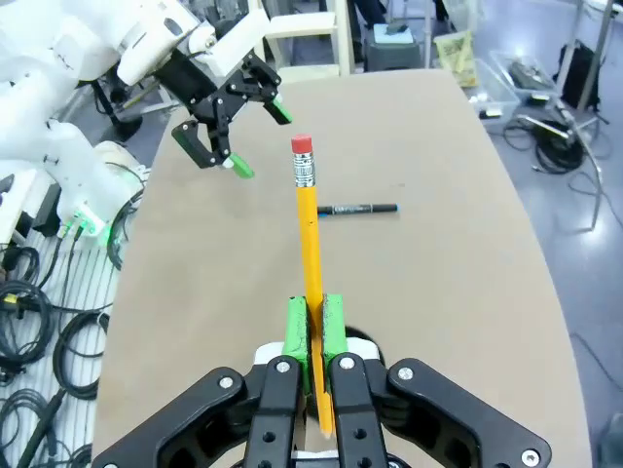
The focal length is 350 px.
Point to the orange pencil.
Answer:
(310, 253)

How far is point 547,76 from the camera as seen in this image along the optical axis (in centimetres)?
168.8

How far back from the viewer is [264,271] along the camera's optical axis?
44.1 centimetres

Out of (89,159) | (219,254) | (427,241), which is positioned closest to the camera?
(427,241)

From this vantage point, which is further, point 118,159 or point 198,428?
point 118,159

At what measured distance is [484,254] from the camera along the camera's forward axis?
40.5 centimetres

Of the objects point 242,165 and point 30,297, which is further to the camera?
point 30,297

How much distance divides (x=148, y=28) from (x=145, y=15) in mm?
22

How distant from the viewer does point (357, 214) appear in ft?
1.532

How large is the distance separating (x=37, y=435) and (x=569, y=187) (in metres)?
2.173

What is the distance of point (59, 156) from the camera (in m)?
0.547

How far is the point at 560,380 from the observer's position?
0.304m

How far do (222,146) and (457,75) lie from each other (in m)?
1.954

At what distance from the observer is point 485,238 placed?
0.418 metres

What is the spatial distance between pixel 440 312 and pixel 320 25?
1.322m

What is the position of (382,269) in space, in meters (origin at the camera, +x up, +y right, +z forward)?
(-0.033, 0.084, 0.418)

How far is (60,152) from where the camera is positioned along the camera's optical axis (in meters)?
0.545

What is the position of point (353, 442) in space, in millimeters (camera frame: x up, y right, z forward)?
(-47, 10, 73)
